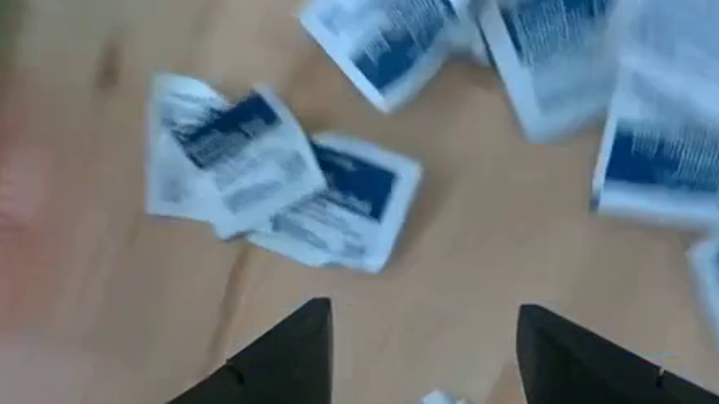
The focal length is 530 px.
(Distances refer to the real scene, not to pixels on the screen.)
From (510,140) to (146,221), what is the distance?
134 mm

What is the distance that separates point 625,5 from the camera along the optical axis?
0.149 meters

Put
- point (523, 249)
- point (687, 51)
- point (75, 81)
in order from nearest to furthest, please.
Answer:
point (687, 51), point (523, 249), point (75, 81)

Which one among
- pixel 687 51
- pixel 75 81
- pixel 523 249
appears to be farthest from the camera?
pixel 75 81

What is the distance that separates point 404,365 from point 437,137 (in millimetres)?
82

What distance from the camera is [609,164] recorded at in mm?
157

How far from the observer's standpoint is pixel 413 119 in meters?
0.176

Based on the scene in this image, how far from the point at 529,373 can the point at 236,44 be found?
0.144 meters

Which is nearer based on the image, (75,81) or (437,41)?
(437,41)

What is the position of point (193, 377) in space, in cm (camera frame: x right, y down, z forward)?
(-6.4, 6.8, 20.2)

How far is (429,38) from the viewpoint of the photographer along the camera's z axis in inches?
6.47

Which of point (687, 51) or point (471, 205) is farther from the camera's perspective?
point (471, 205)

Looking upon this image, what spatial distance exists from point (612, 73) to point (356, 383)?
0.134 meters

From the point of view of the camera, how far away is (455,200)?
17.6 centimetres

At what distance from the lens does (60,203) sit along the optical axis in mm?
205

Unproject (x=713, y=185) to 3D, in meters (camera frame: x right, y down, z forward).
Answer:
(0.106, -0.005, 0.152)

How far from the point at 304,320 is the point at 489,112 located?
10.6 centimetres

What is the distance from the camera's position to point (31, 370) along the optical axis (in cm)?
21.6

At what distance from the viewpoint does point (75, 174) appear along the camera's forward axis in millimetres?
202

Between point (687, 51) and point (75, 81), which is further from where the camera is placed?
point (75, 81)

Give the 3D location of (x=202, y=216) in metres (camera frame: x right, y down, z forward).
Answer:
(-0.056, 0.005, 0.192)

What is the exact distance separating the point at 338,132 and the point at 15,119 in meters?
0.125

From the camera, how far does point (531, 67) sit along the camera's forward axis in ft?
0.528
